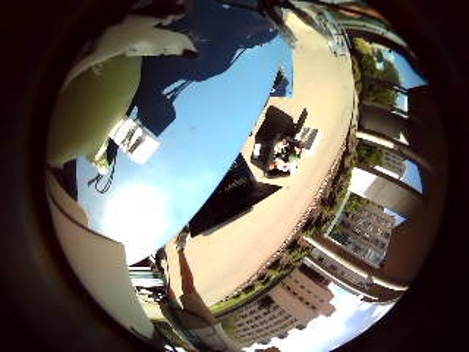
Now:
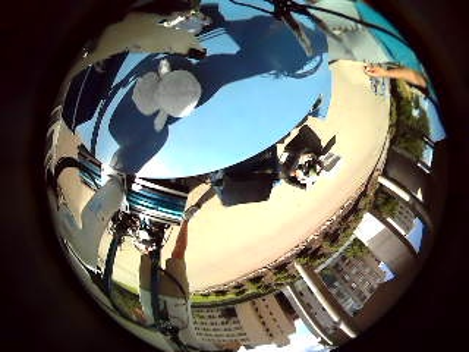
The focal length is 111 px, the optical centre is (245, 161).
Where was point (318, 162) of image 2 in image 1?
[296, 143]
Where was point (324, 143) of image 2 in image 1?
[296, 118]
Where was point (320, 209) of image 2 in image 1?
[310, 182]
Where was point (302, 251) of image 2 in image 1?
[306, 224]
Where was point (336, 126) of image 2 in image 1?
[304, 99]
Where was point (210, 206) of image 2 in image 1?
hidden
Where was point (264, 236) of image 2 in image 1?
[265, 228]
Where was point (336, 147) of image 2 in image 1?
[309, 120]
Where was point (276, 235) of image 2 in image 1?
[276, 222]
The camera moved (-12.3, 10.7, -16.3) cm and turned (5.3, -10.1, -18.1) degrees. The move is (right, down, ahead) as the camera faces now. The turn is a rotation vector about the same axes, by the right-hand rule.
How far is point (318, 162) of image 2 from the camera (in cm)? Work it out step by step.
Match in image 1: (296, 143)
Lens distortion: too large to triangulate
Depth by eye ≈ 115.3 cm
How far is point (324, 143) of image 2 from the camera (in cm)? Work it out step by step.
Match in image 1: (296, 118)
Lens distortion: too large to triangulate
Depth by eye ≈ 155.4 cm
